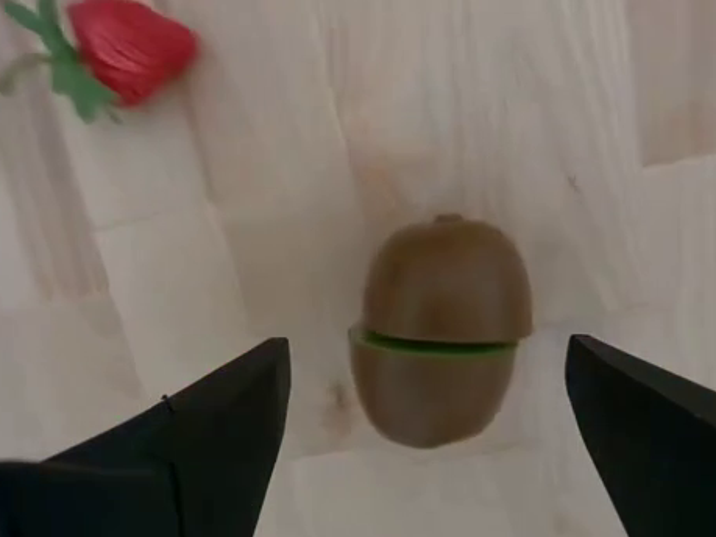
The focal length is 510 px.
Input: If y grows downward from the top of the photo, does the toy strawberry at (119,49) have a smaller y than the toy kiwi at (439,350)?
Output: Yes
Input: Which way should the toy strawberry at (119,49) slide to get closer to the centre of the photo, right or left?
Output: Right
